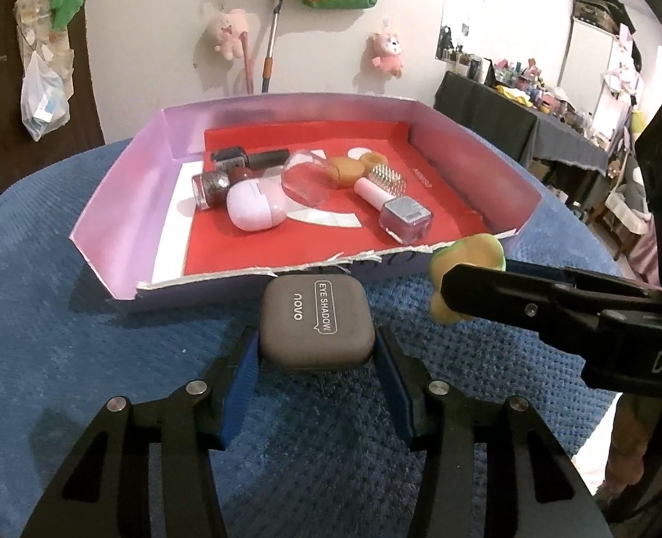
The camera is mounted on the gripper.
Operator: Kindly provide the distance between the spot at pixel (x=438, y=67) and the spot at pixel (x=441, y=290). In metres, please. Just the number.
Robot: 1.679
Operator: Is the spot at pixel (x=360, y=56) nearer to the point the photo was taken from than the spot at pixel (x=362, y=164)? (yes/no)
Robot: No
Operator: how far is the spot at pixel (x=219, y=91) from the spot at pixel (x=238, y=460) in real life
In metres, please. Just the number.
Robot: 1.395
